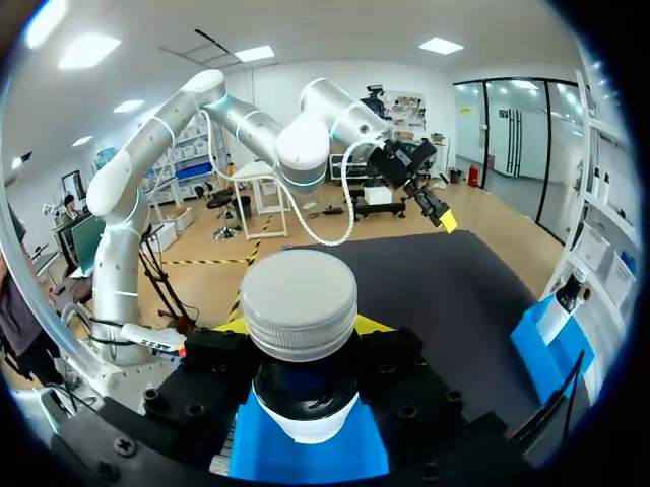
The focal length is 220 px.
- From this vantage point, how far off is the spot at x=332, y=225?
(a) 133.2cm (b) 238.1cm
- (b)
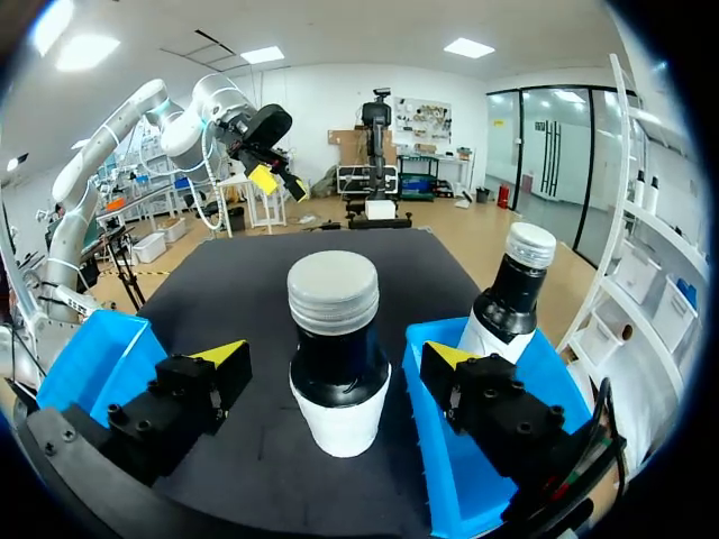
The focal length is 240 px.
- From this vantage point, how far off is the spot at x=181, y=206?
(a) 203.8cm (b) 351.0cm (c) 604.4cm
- (b)
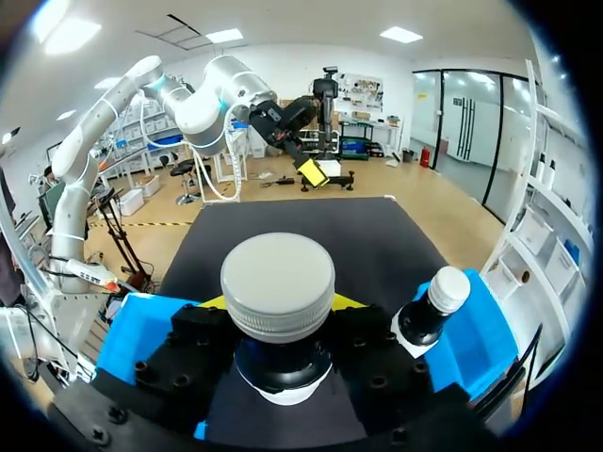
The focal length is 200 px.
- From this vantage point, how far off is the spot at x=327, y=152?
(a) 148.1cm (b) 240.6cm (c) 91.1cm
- (b)
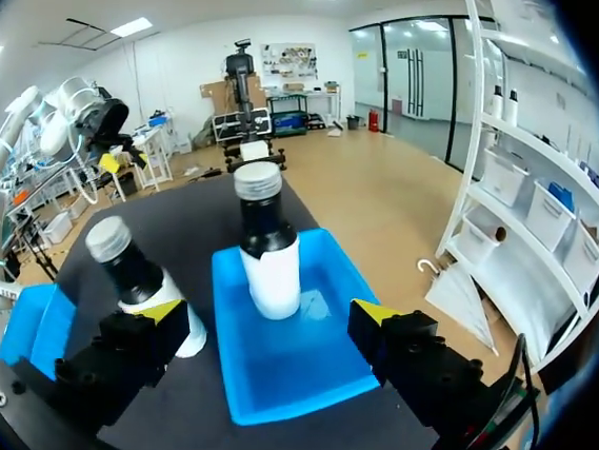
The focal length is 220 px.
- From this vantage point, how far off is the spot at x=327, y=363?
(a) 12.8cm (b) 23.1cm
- (b)
